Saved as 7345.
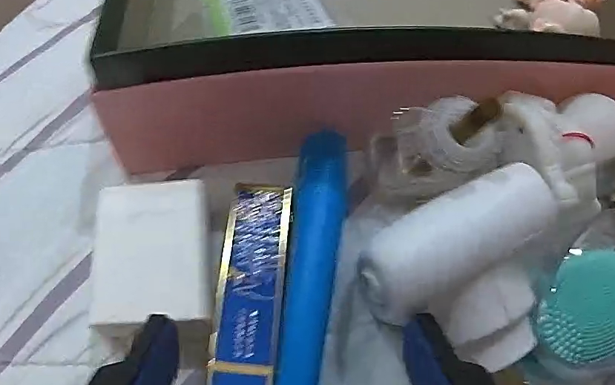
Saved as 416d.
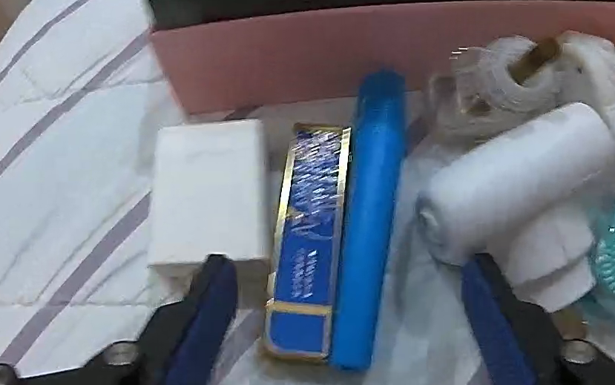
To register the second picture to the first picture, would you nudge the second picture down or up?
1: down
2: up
1
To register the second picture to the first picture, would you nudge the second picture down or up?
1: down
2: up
1
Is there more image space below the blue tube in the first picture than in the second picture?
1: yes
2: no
2
